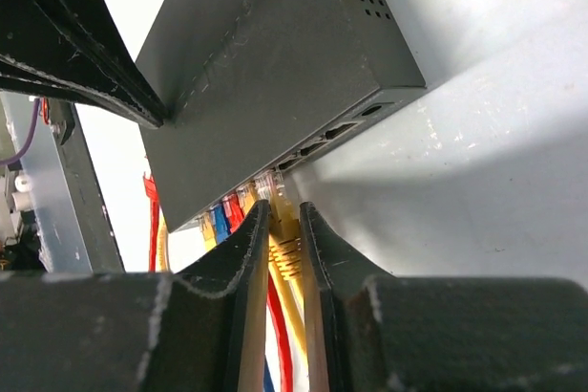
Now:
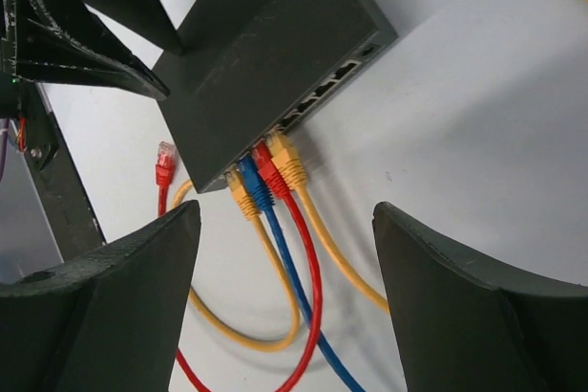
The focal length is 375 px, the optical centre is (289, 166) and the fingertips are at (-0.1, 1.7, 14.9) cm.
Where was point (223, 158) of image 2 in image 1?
[193, 206]
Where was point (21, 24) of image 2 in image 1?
out of view
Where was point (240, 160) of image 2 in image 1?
[211, 209]
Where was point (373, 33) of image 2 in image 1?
[375, 94]
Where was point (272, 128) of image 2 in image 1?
[242, 186]
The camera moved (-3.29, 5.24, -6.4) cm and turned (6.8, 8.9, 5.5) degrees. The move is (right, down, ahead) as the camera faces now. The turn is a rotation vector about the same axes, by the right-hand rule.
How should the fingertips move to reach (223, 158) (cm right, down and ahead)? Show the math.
Match in image 1: (193, 206)
Lens distortion: small
With the camera's turn undone = (193, 206) rotated by (-6.8, -8.9, -5.5) degrees = (132, 268)
Parallax in y = 268 - 158 = 110 px
Pixels from centre = 268 - 166 = 102 px
Depth = (focal length * move down - pixels from centre * move ahead) / parallax = (375 * 5.24 - 102 * (-6.4)) / 110 = (1965 - (-652.8)) / 110 = 2617.8 / 110 = 23.8 cm
Right of the camera = (x - centre x) * depth / focal length = (223 - 289) * 23.8 / 375 = -4.2 cm
Down from the camera = (y - centre y) * depth / focal length = (158 - 166) * 23.8 / 375 = -0.5 cm
From the fingertips = (right, down, depth) - fingertips = (-4.2, -0.5, 23.8) - (-0.1, 1.7, 14.9) = (-4.1, -2.2, 8.9) cm
Is that point where the fingertips would close? no
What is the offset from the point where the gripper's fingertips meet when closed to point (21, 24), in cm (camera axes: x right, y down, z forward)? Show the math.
Match in image 1: out of view, so can't triangulate
Depth ≈ 17.1 cm
Right of the camera ≈ -12.4 cm
Down from the camera ≈ -6.6 cm
From the fingertips = (right, down, depth) - fingertips = (-12.4, -6.6, 17.1) - (-0.1, 1.7, 14.9) = (-12.3, -8.3, 2.2) cm
Is that point where the fingertips would close? no
